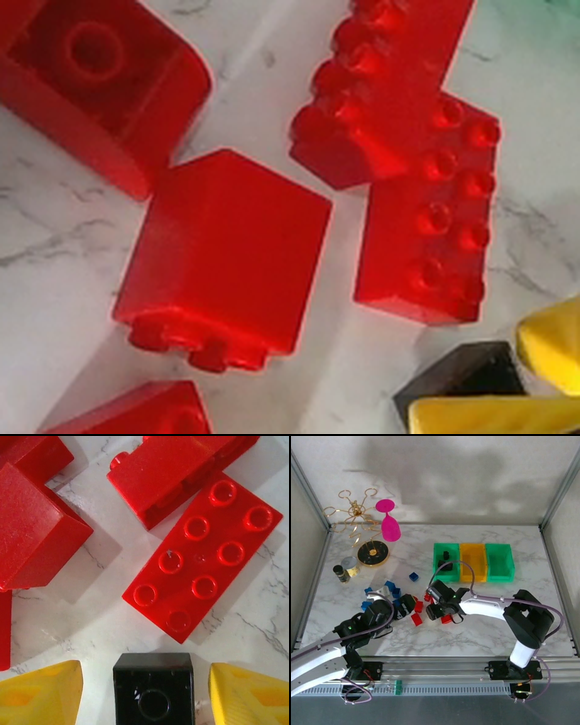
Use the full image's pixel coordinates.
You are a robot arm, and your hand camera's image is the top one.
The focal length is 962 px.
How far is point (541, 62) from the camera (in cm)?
34.3
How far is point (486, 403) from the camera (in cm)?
22.1
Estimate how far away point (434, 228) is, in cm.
26.0
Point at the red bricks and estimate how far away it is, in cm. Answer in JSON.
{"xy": [223, 257], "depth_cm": 20.7}
